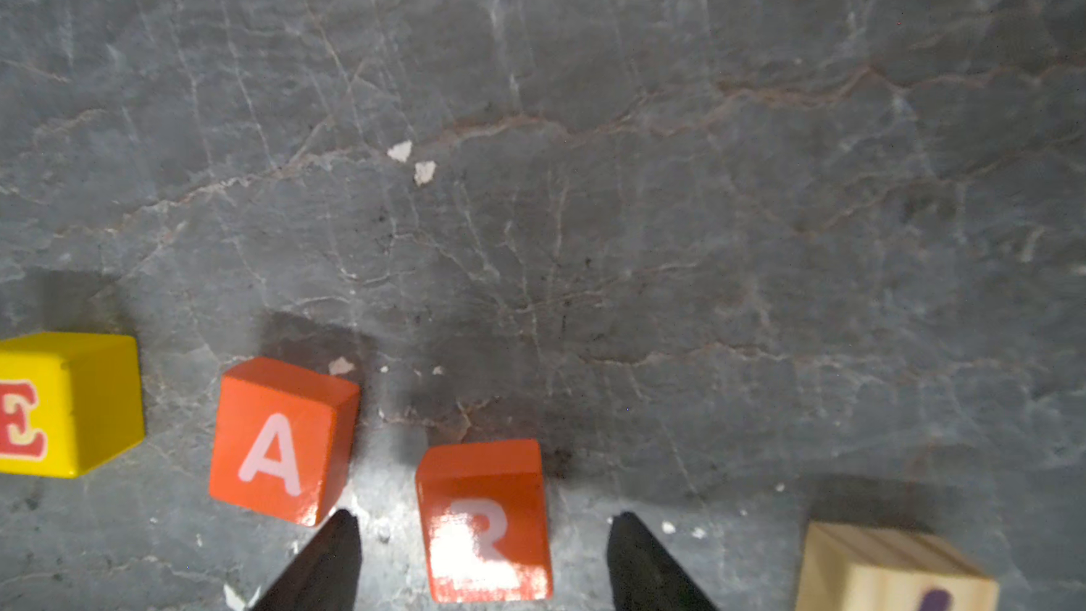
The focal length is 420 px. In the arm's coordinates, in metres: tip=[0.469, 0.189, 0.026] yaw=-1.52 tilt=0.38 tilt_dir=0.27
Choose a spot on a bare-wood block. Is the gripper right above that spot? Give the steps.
Bare-wood block: pixel (894, 589)
Going straight down, the gripper lands at: (492, 529)
Gap right in the picture ≈ 0.087 m
Gap up in the picture ≈ -0.007 m
Picture right, in the arm's axes = (cos(yaw), sin(yaw)) = (cos(-1.52), sin(-1.52)) = (0.051, -0.999)
Picture up, in the arm's axes = (-sin(yaw), cos(yaw)) = (0.999, 0.051)
Move = gap right × picture right + gap up × picture up = 0.087 × (0.051, -0.999) + (-0.007) × (0.999, 0.051) = (-0.003, -0.087) m
New position = tip + move = (0.469, 0.189) + (-0.003, -0.087) = (0.466, 0.102) m
Length of the move = √((-0.003)² + (-0.087)²) = 0.087 m
Lined up (within 0.02 m)? 0.087 ≥ 0.02, so no
